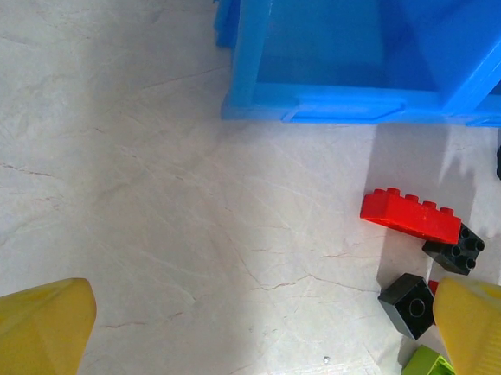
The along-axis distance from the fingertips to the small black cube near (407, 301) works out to 104 mm.
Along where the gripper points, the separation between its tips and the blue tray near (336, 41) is 215 mm.
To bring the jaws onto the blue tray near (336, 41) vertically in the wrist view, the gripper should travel 45 mm up.
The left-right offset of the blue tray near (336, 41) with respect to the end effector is 59 mm right.
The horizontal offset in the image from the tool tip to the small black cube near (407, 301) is 102 mm right.
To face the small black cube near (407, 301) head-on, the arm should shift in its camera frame down.
